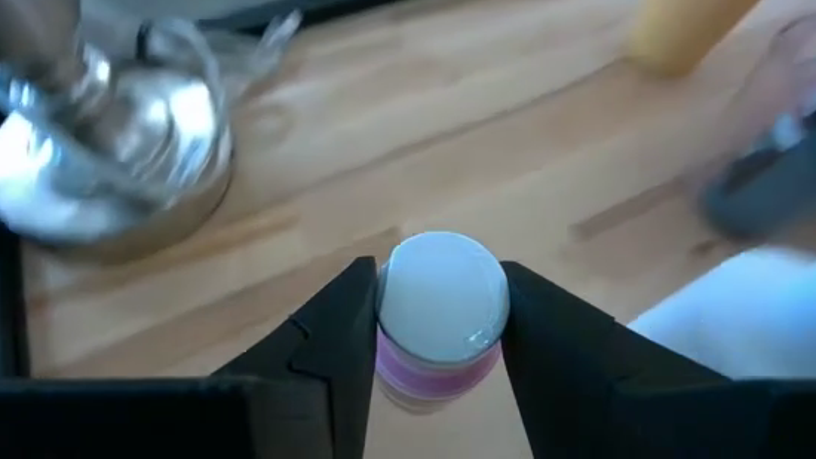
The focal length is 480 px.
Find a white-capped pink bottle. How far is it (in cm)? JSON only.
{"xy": [435, 321], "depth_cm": 9.0}
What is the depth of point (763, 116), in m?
0.34
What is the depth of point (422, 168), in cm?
31.2
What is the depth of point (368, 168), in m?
0.31
